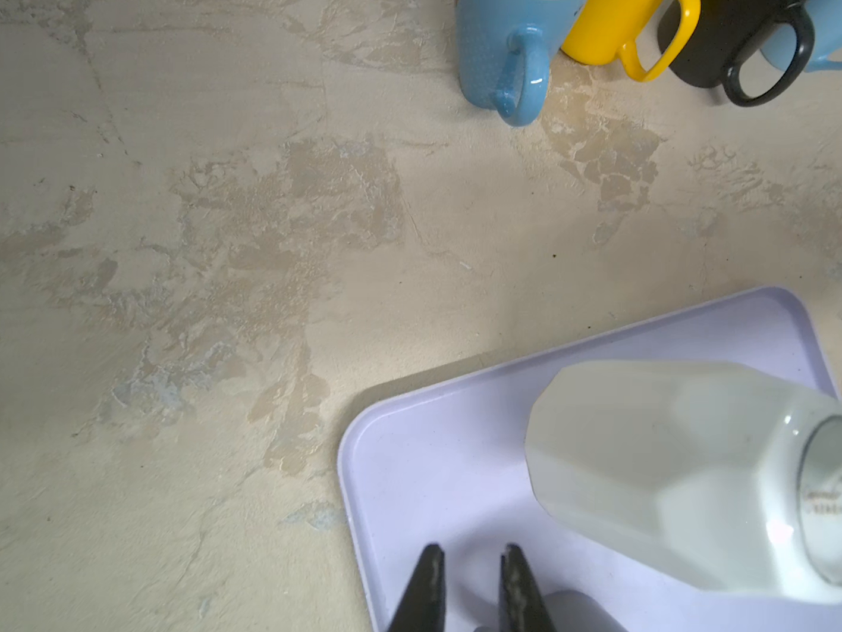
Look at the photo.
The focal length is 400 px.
From the camera's view, which side of the blue handle at pixel (525, 44) should I push, left or right, to slide it toward the matt black mug at pixel (739, 21)? Format: JSON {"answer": "left"}
Coming at the matt black mug at pixel (739, 21) from the side opposite the gripper: is that from the left or right in the image? Format: JSON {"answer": "right"}
